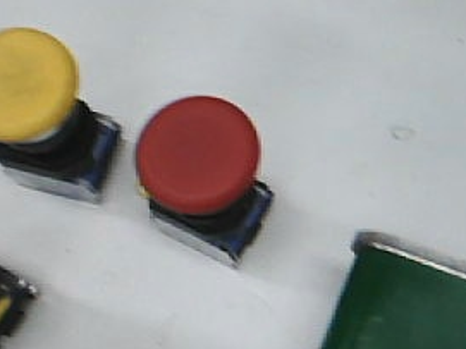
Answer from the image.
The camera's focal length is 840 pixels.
Question: What's the distance from my viewpoint to the red button @ <198, 155>? Give it in m. Reply in plain English.
Answer: 0.253 m, roughly.

Question: How wide does the hand have to open to take the red button @ <198, 155>? Give it in m. Reply in plain English.
Answer: About 0.037 m, judging by the image.

